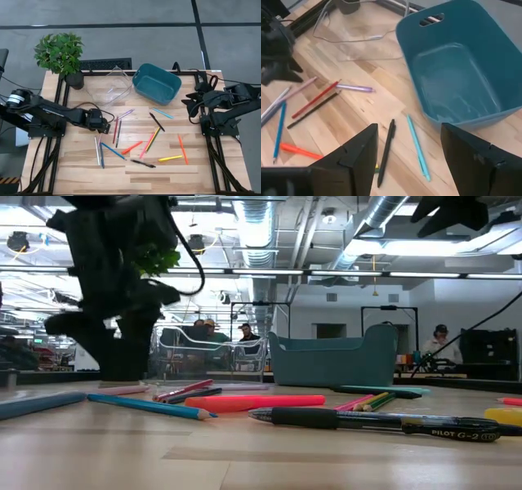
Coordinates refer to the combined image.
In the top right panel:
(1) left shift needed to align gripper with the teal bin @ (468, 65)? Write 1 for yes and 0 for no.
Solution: 0
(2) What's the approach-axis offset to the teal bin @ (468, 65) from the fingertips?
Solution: Roughly 0.34 m.
